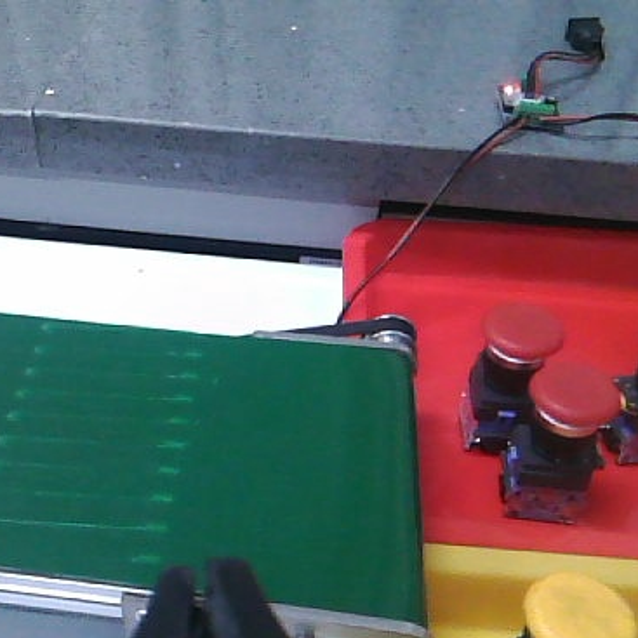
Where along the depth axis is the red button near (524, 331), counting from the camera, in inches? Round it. about 16 inches
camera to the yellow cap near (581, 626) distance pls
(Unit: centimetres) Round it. about 29 centimetres
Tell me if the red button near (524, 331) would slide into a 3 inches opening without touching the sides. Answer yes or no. yes
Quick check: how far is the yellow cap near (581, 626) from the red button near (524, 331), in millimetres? about 163 millimetres
